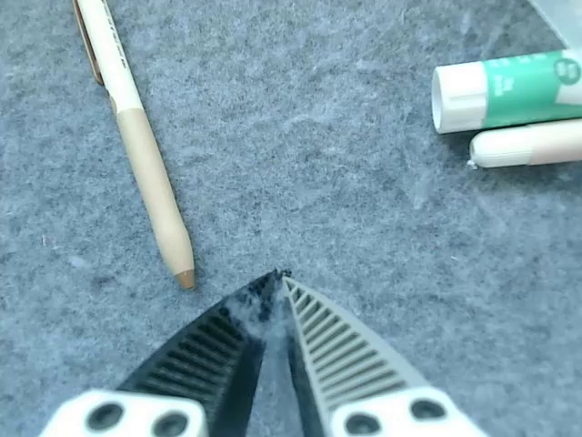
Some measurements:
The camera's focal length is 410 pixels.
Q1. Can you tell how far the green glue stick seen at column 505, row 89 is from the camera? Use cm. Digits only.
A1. 11.9

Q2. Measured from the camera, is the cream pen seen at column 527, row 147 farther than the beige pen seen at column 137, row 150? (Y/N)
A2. N

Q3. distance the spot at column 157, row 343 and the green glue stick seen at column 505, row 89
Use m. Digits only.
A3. 0.137

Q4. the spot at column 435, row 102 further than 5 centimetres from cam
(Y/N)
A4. Y

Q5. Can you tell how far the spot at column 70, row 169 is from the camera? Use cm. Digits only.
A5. 15.7

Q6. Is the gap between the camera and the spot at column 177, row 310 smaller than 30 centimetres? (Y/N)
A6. Y

